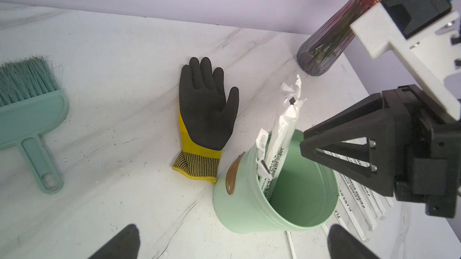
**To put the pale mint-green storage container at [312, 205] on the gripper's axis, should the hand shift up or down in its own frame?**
down

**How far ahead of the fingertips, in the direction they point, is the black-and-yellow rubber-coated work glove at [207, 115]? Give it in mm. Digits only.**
264

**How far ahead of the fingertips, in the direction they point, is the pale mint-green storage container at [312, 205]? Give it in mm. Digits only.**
101

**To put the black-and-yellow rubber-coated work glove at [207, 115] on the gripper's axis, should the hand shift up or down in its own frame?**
down

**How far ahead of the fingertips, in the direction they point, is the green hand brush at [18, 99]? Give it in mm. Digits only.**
189

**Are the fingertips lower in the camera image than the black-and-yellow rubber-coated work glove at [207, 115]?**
Yes.

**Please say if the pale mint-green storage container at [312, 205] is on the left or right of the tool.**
right

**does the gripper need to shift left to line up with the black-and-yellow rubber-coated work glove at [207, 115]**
Yes.

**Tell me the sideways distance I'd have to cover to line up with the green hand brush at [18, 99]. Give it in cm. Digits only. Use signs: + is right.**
-30.2

